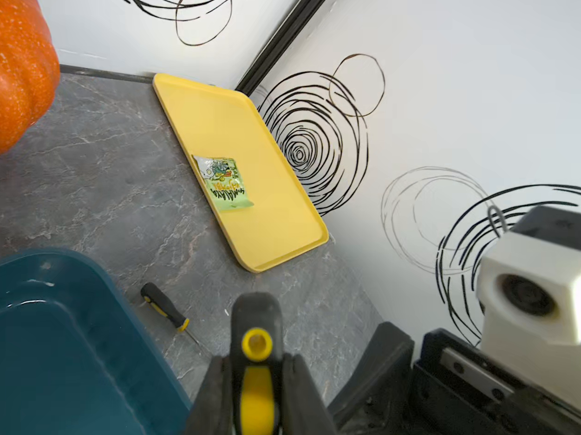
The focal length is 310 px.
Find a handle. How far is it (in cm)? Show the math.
Pixel: (152, 294)
Edge pixels: (143, 286), (186, 326)
Apparent size = sqrt((186 - 143)**2 + (326 - 286)**2) = 59 px
Physical size ~ 6.2 cm
Distance from the camera = focal length * physical size / apparent size = 310 * 6.2 / 59 = 32.6 cm
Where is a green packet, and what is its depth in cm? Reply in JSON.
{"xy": [219, 172], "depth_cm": 52.6}
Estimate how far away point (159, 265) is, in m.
0.375
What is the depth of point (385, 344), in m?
0.183
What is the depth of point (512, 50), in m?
0.506
